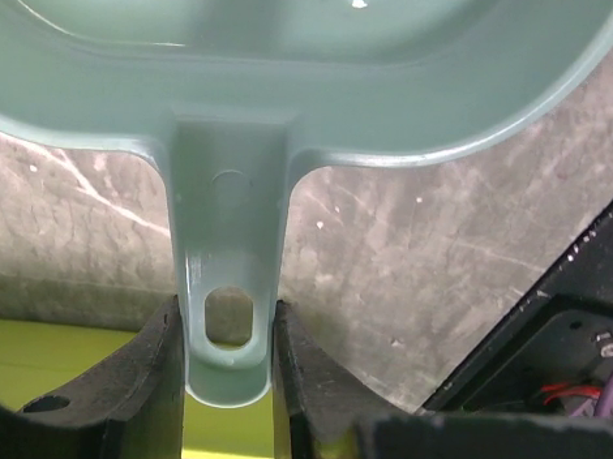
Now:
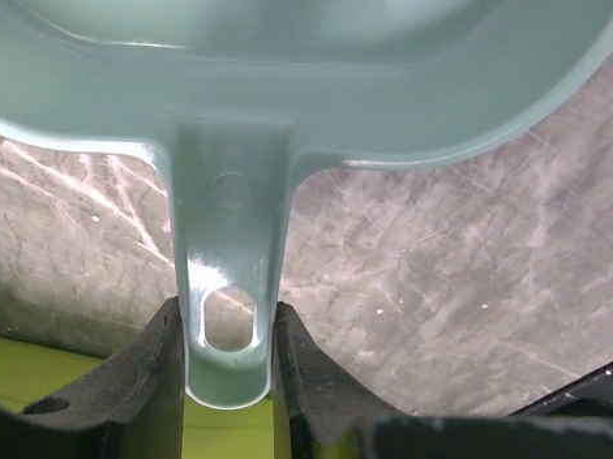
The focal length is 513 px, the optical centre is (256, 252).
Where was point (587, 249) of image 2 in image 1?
hidden
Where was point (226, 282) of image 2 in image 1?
moved
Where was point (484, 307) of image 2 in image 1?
[419, 200]
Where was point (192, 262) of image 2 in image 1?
moved
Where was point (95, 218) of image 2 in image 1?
[33, 168]
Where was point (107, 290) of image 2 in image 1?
[64, 246]
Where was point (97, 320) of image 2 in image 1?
[63, 283]
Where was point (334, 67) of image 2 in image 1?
moved
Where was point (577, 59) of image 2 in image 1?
moved
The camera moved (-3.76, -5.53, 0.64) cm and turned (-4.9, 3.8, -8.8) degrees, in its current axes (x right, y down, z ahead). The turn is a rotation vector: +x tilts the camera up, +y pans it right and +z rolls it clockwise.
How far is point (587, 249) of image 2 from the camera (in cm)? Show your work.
In image 1: hidden, so can't triangulate
Depth ≈ 19.1 cm
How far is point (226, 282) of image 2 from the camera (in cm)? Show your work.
In image 1: it moved, so can't triangulate
Depth ≈ 12.3 cm
